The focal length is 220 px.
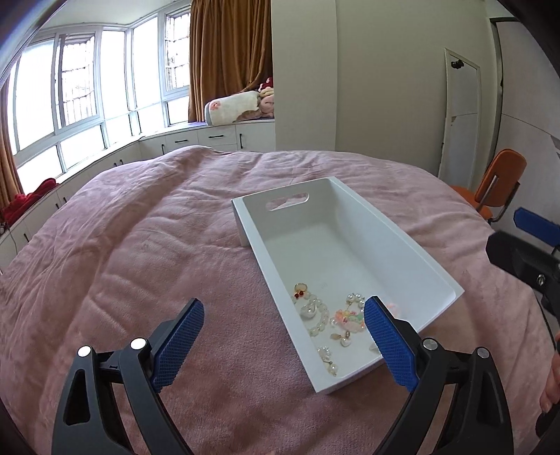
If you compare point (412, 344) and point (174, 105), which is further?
point (174, 105)

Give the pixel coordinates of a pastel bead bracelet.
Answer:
(348, 319)

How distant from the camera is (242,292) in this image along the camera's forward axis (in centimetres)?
30.0

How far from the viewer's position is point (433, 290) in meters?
0.20

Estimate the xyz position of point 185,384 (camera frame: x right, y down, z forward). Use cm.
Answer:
(-11.4, 16.7, 19.3)

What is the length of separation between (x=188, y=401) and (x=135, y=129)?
314.0cm

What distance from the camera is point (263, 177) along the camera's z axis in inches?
24.11

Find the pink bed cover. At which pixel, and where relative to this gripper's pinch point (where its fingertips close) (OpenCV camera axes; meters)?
[140,263], offset (-0.247, 0.002, 0.185)

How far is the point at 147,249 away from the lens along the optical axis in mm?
342

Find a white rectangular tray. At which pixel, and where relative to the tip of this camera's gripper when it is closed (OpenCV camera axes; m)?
[354, 210], offset (0.111, -0.083, 0.187)

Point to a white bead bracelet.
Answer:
[317,317]

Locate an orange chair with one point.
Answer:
[490, 189]

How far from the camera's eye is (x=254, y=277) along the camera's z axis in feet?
1.08

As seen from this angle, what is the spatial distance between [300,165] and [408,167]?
1.450 feet

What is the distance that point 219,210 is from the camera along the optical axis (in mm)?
470

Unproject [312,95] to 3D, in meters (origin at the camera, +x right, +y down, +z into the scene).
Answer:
(0.179, -0.869, 1.054)

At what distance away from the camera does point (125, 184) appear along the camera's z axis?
633mm

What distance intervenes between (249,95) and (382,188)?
1.40 meters

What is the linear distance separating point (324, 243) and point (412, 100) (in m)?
1.36

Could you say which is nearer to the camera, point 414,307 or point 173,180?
point 414,307

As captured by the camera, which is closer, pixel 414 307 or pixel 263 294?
pixel 414 307

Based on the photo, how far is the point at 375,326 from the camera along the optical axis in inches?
3.77
